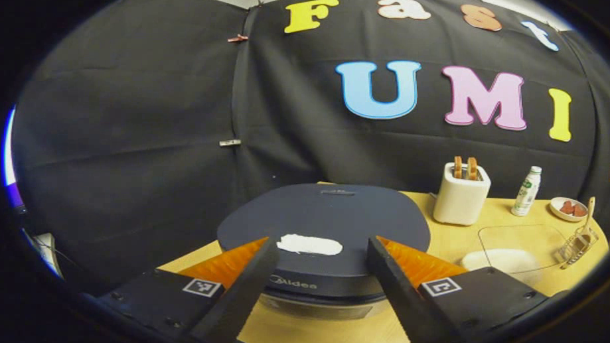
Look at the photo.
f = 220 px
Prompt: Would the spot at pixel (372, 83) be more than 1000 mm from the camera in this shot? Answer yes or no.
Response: no

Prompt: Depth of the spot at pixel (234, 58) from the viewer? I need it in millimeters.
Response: 868 mm

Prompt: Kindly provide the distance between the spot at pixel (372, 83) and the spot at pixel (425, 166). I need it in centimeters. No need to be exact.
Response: 42 cm

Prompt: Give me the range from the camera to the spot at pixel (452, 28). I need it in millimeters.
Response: 473 mm

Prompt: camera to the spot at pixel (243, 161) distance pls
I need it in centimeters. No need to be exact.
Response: 105 cm

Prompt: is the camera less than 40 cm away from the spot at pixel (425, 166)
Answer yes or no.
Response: no

